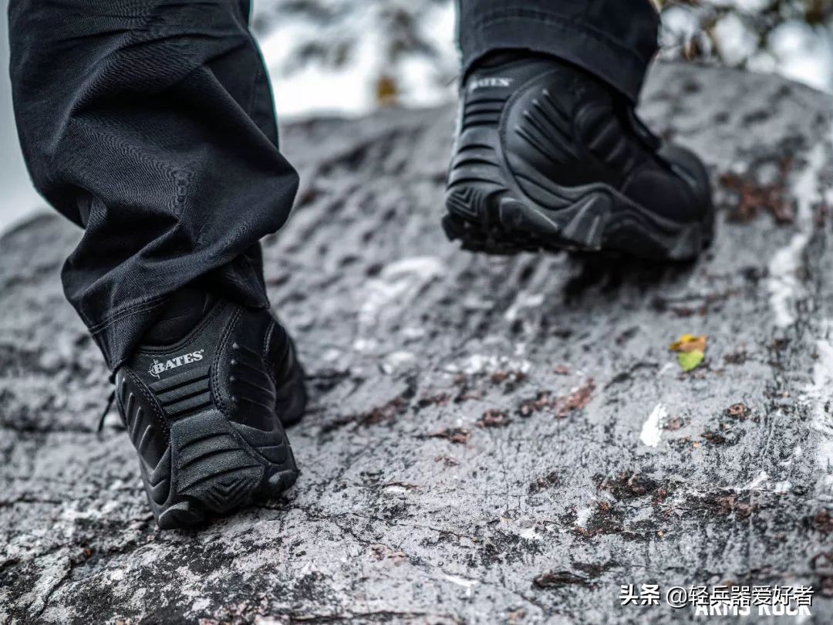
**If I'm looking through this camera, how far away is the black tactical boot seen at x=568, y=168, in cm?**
91.3 cm.

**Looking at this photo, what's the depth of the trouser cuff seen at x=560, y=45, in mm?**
899 mm.

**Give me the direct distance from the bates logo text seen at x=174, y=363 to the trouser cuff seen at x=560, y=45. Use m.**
0.414 m.

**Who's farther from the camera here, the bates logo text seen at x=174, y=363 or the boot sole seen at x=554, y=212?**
The boot sole.

